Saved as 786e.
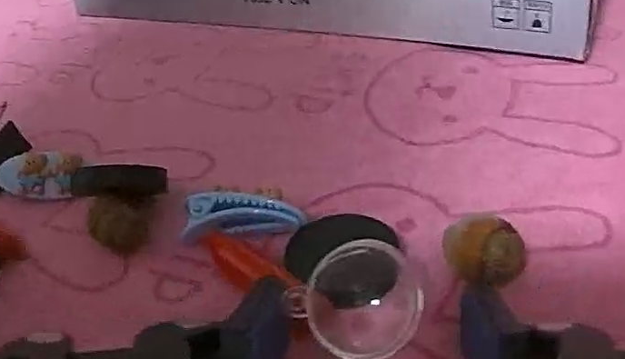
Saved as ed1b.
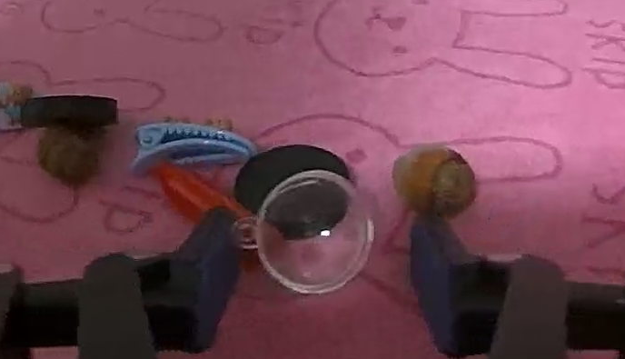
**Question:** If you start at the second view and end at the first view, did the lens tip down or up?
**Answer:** up

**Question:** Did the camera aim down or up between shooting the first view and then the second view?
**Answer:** down

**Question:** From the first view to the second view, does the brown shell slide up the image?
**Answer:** yes

